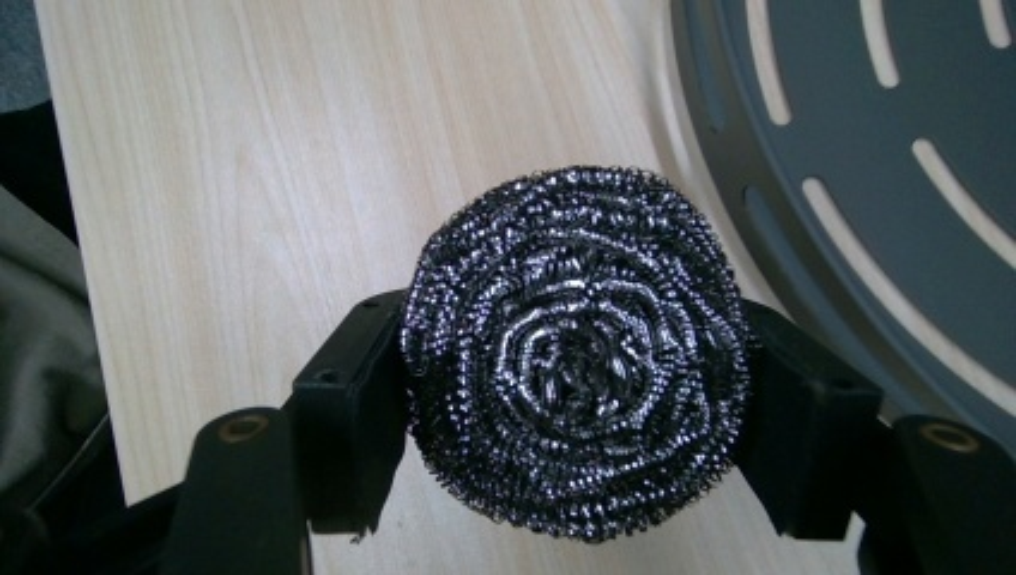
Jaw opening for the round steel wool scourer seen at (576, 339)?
approx. 1.8 in
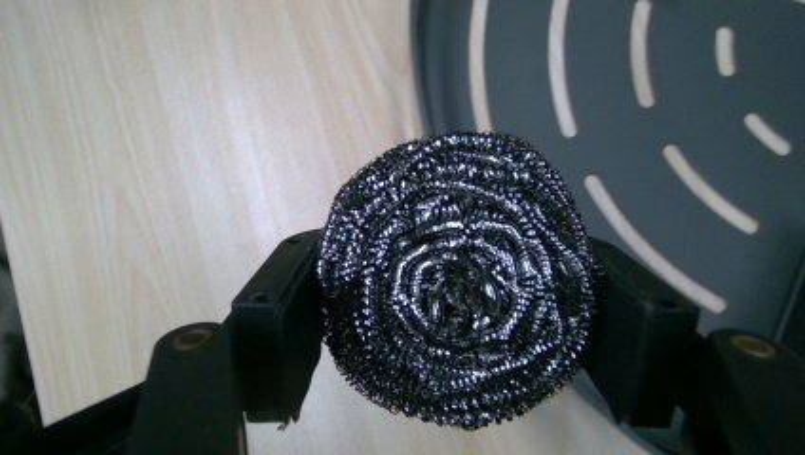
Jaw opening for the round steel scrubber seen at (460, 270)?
approx. 1.8 in
